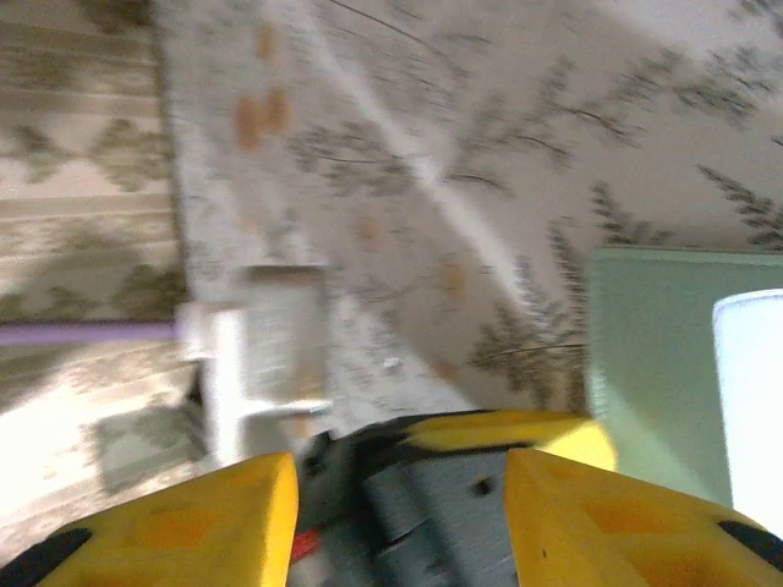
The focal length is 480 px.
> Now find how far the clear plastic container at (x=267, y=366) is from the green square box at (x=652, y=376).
It comes to 11.6 cm.
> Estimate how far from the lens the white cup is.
I'd say 12.5 cm.
